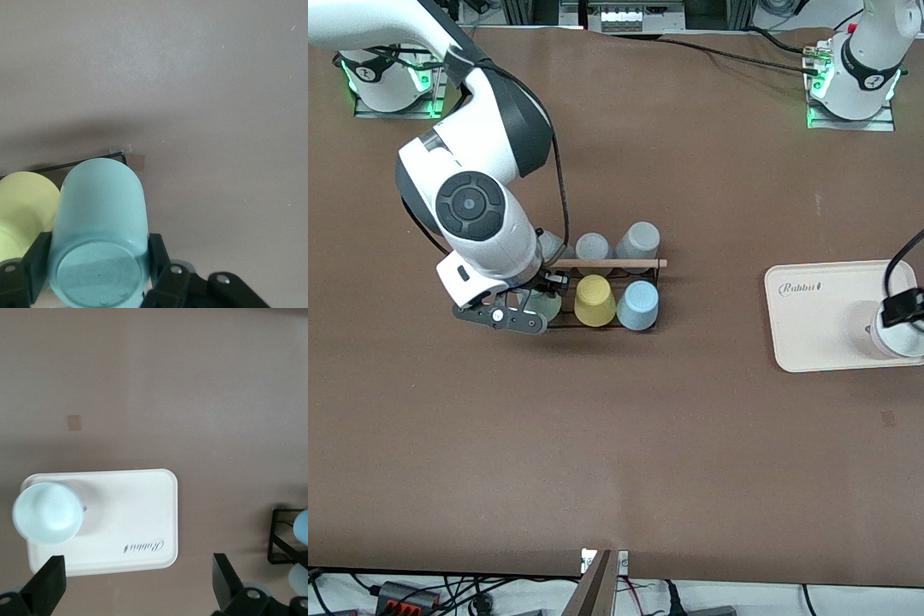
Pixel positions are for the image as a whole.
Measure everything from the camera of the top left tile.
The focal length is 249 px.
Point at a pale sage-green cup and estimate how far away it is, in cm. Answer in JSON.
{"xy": [97, 212], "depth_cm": 14.6}
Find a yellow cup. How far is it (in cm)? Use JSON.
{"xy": [14, 218], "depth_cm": 20.5}
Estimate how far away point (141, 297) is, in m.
0.14
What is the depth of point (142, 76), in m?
0.32
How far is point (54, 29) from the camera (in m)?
0.30
